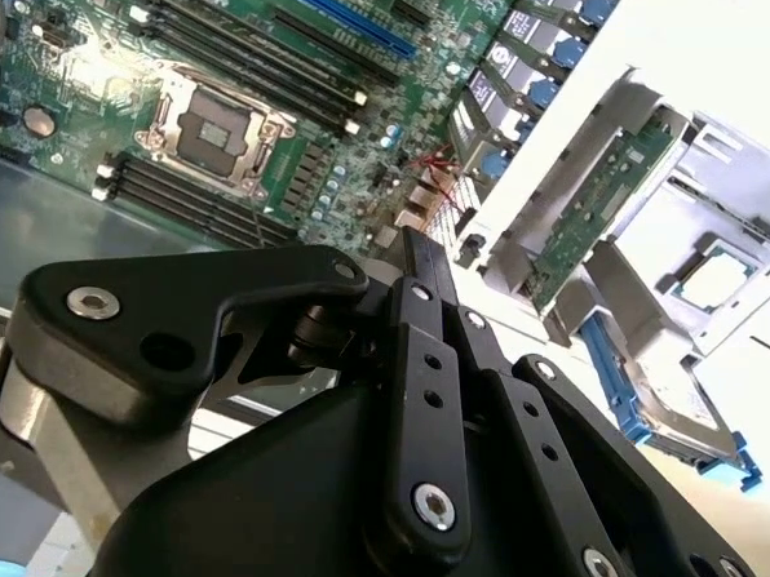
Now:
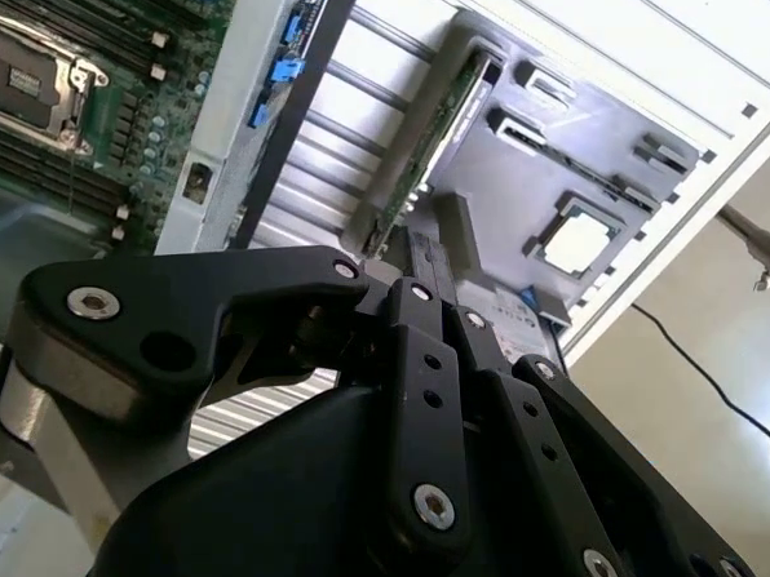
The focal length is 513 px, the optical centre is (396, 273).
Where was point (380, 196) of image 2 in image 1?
[531, 237]
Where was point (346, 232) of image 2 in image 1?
[490, 270]
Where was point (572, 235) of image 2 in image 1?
[711, 273]
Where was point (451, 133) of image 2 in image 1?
[643, 188]
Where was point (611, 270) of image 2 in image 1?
[736, 304]
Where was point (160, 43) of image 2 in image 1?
[361, 101]
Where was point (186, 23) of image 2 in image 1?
[382, 81]
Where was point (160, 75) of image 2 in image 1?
[354, 129]
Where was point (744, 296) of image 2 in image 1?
out of view
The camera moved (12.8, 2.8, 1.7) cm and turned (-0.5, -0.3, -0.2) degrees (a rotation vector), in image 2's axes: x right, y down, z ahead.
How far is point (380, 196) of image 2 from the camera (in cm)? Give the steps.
Same point in image 1: (531, 237)
Lens distortion: small
Corrected for the turn = (531, 237) rotated by (0.5, 0.3, 0.2) degrees = (534, 233)
Parallax in x = 534 - 380 = 154 px
Pixels from centre = 534 - 396 = 138 px
Depth = (focal length × move right - pixels from centre × move ahead) / parallax = (513 × 12.8 - 138 × 1.7) / 154 = (6566.4 - 234.6) / 154 = 6331.8 / 154 = 41.1 cm
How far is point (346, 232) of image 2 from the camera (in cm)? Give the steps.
Same point in image 1: (490, 270)
Lens distortion: small
Corrected for the turn = (490, 270) rotated by (0.5, 0.3, 0.2) degrees = (493, 266)
Parallax in x = 493 - 346 = 147 px
Pixels from centre = 493 - 396 = 97 px
Depth = (focal length × move right - pixels from centre × move ahead) / parallax = (513 × 12.8 - 97 × 1.7) / 147 = (6566.4 - 164.9) / 147 = 6401.5 / 147 = 43.5 cm
